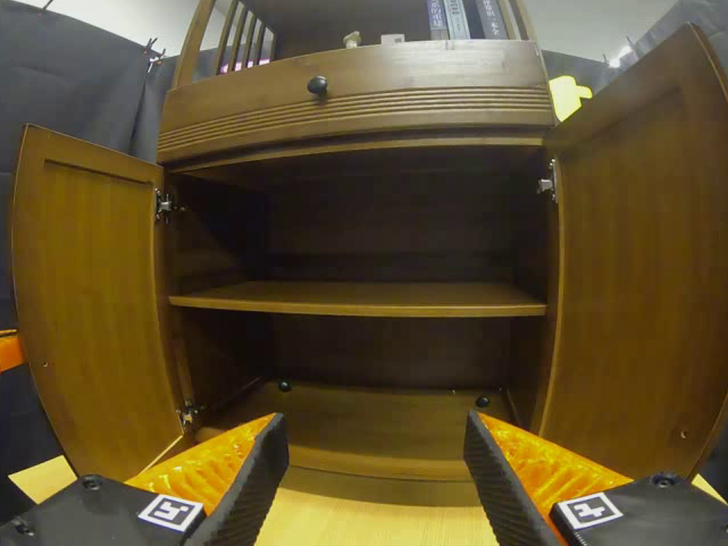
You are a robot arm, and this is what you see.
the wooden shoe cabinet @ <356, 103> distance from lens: 38.8 cm
